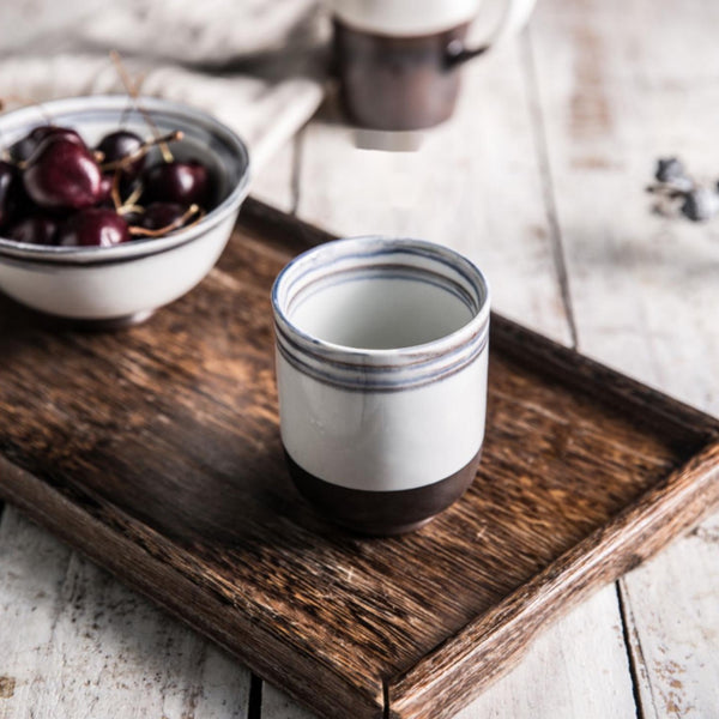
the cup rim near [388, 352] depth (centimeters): 55
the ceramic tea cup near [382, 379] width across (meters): 0.07
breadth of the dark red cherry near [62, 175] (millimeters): 27
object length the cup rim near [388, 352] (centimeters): 7
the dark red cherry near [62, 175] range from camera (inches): 26
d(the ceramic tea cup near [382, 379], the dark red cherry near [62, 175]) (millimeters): 183
